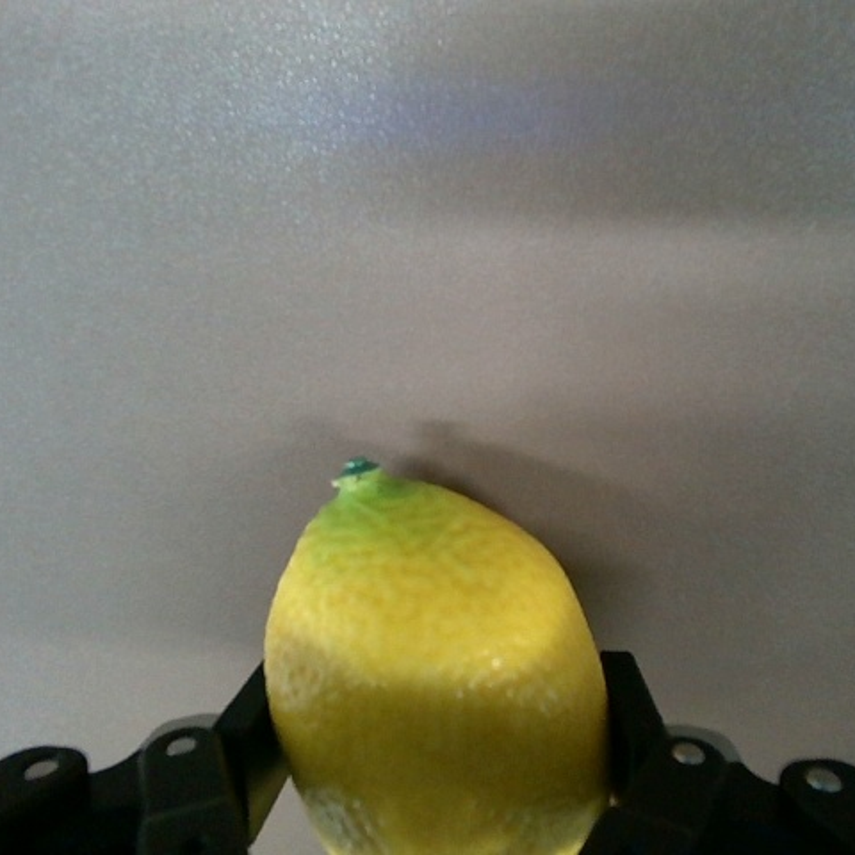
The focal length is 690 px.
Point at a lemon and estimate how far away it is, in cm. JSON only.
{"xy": [439, 690], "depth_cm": 11.3}
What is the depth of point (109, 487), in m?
0.163
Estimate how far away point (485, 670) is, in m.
0.115
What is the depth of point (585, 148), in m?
0.120
